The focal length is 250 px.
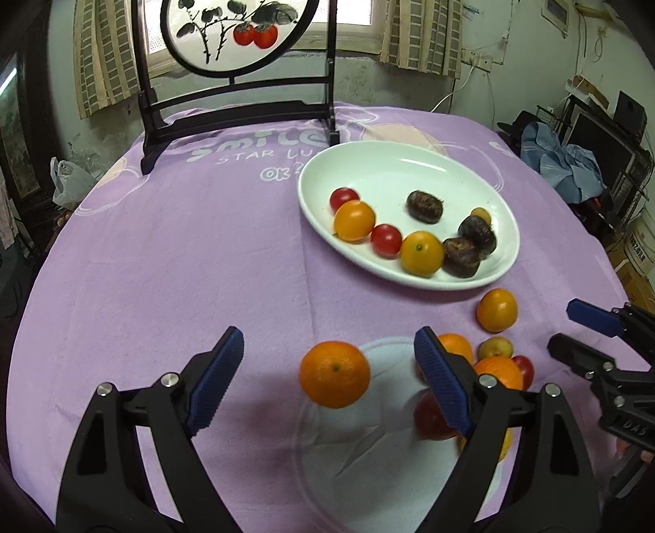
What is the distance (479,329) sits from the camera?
0.19 meters

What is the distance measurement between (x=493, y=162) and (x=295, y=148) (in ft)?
1.17

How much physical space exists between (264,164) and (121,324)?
0.877 ft

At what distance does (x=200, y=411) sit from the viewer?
6.4cm

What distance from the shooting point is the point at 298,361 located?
170mm

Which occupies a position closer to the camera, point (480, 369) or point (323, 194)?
point (480, 369)

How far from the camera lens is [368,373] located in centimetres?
14.5

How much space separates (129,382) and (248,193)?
0.24 metres

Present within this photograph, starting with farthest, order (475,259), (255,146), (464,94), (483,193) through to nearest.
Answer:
(464,94) → (255,146) → (483,193) → (475,259)

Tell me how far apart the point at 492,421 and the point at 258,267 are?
8.06 inches

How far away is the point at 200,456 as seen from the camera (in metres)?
0.12

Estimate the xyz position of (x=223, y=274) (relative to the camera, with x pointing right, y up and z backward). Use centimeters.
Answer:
(-9.2, -0.7, -21.3)

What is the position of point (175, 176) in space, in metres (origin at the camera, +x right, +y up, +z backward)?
(-0.230, 0.134, -0.316)

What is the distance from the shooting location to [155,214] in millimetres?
260

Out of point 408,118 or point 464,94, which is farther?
point 464,94

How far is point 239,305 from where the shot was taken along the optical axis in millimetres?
195

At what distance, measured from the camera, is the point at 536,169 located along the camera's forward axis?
730 millimetres

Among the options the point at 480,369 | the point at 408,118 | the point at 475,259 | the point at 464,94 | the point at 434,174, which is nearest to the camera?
the point at 480,369

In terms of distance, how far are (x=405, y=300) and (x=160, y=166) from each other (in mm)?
439

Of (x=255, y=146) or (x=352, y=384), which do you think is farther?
(x=255, y=146)

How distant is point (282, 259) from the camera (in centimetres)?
22.6

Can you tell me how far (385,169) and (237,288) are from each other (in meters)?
0.25

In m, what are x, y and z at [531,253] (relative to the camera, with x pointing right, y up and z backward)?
(0.255, 0.015, -0.241)
